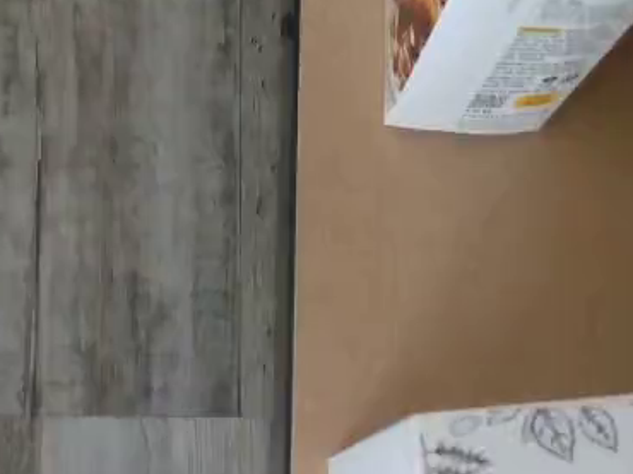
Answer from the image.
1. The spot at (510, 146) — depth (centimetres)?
It's about 38.7 centimetres away.
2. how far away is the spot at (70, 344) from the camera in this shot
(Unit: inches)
It's 16.8 inches away.
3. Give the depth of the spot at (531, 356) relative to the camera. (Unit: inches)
The camera is 14.5 inches from the spot at (531, 356).
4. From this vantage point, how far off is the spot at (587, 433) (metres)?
Close to 0.178 metres.
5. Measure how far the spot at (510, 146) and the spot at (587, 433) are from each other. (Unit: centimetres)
I get 22.1 centimetres.
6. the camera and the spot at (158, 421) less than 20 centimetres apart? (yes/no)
no
